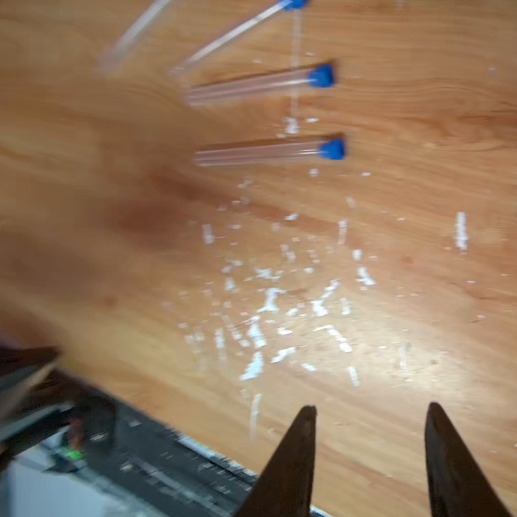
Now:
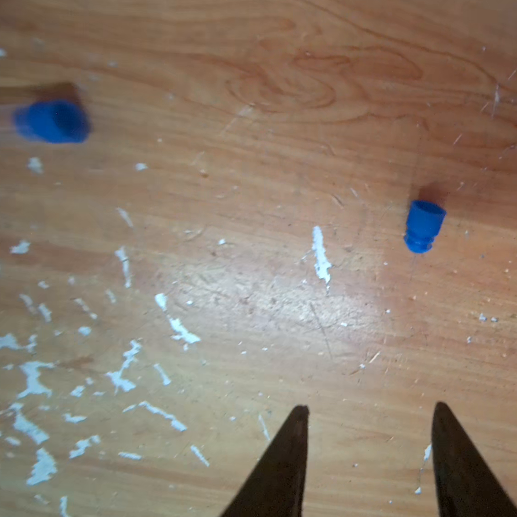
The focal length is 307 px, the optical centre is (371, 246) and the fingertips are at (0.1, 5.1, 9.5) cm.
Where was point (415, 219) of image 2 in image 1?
out of view
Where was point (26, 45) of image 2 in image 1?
[328, 116]
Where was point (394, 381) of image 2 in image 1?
[505, 333]
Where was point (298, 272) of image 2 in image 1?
[444, 242]
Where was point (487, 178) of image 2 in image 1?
out of view
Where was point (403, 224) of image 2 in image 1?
out of view
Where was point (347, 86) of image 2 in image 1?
[488, 131]
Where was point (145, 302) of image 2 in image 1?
[347, 254]
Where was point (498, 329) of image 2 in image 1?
out of view
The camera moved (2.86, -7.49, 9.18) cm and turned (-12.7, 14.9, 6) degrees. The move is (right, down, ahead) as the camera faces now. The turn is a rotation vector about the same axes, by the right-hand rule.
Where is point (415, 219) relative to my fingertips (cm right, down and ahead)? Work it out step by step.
Same point in image 1: out of view, so can't triangulate
Depth by eye ≈ 13.6 cm
Right of the camera = (x - centre x) · depth / focal length = (415 - 371) · 13.6 / 307 = 1.9 cm
Down from the camera = (y - centre y) · depth / focal length = (219 - 246) · 13.6 / 307 = -1.2 cm
Offset = (right, down, depth) - fingertips = (1.9, -1.2, 13.6) - (0.1, 5.1, 9.5) = (1.8, -6.3, 4.1) cm
Is that point where the fingertips would close? no
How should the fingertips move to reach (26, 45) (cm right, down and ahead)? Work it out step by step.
Same point in image 1: (328, 116)
Lens distortion: small
Corrected for the turn = (328, 116) rotated by (12.7, -14.9, -6) degrees = (207, 20)
Shift in x = 207 - 26 = 181 px
Pixels from centre = 207 - 371 = -164 px
Depth = (focal length · move right - pixels from centre · move ahead) / shift = (307 · 2.86 - (-164) · 9.18) / 181 = (878.02 - (-1505.52)) / 181 = 2383.54 / 181 = 13.2 cm
Right of the camera ≈ -14.9 cm
Down from the camera ≈ -8.1 cm
Offset = (right, down, depth) - fingertips = (-14.9, -8.1, 13.2) - (0.1, 5.1, 9.5) = (-15.0, -13.2, 3.7) cm
Is that point where the fingertips would close? no
